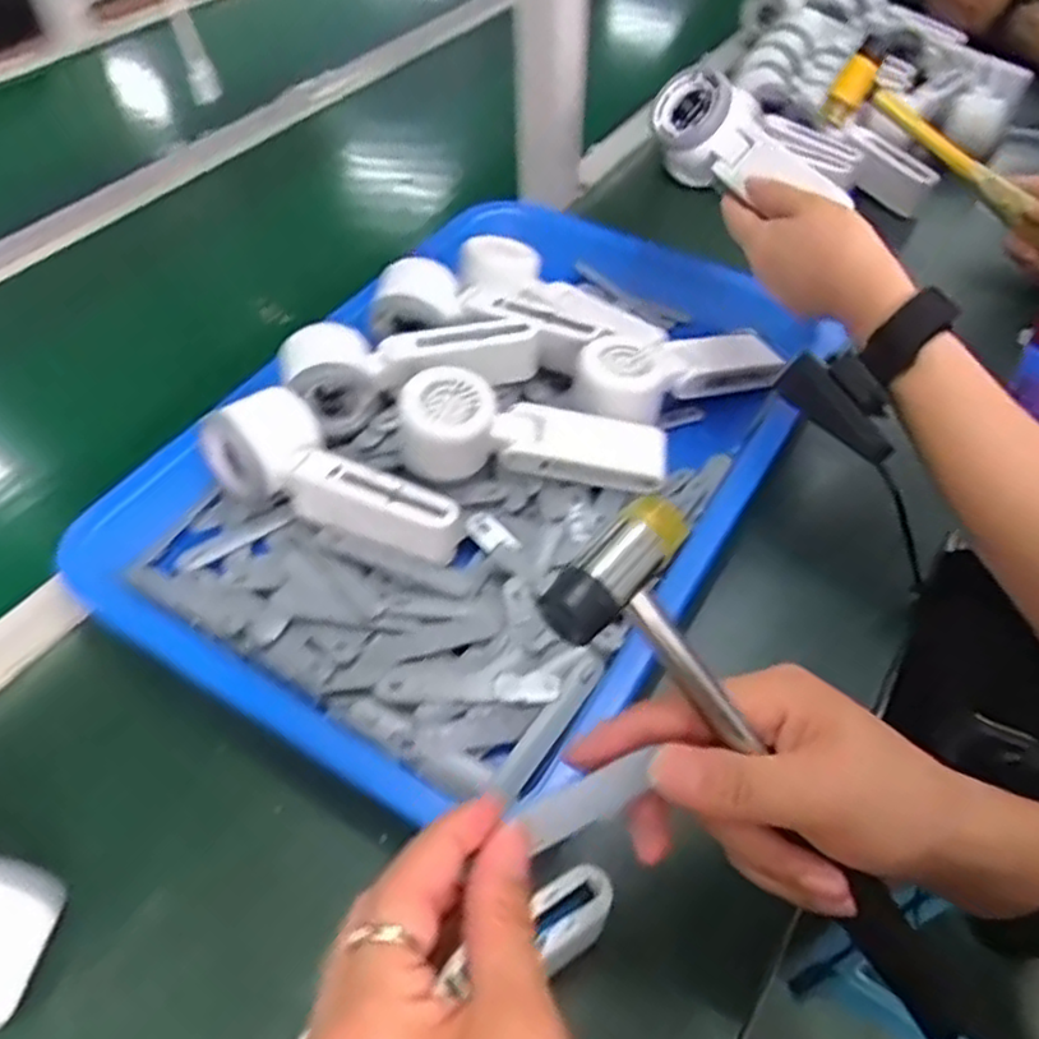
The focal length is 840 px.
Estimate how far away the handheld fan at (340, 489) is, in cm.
49.4
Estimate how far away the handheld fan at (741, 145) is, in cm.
54.1
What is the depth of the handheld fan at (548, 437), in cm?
51.6
